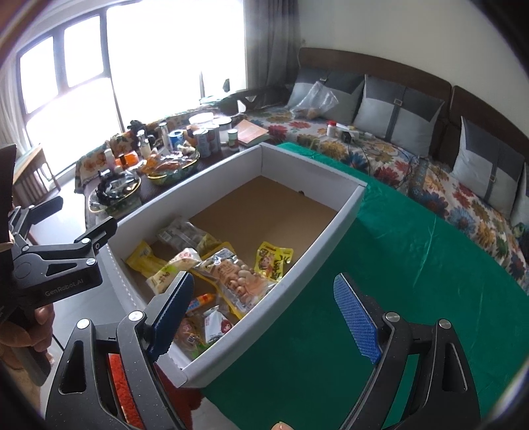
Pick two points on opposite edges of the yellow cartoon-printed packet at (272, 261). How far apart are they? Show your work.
Real size ≈ 6.0 cm
Endpoints: (255, 256), (285, 265)
Size in pixels = √((285 - 255)² + (265 - 256)²) = 31 px
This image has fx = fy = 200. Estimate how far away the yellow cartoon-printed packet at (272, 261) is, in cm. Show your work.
Depth = focal length · real size / size in pixels = 200 · 6.0 / 31 = 38.7 cm
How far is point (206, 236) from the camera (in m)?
0.371
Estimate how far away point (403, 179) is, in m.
0.749
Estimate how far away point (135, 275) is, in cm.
34.7
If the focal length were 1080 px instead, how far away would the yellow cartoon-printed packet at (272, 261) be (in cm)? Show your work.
Depth = focal length · real size / size in pixels = 1080 · 6.0 / 31 = 209.0 cm
